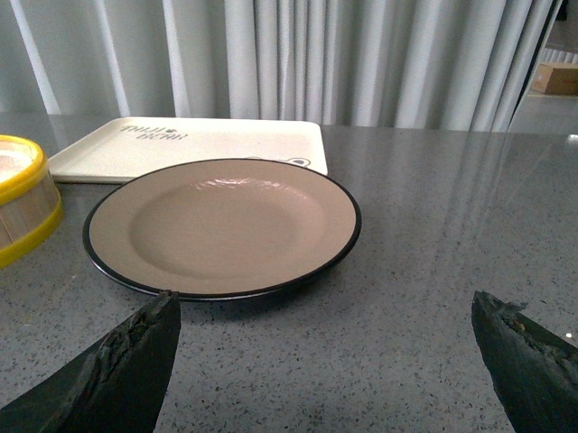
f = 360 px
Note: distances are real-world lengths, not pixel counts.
- How far is the point at 55,188 away from the point at 81,50? Roughly is fine.
- About 47 centimetres
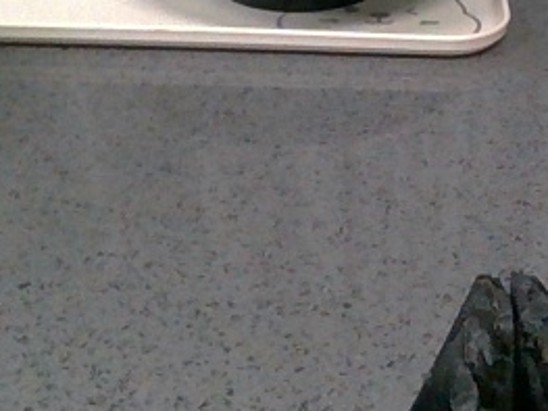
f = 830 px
- How far is the point at 451,99 away from the point at 449,282? Roughly is fine.
- About 13 centimetres
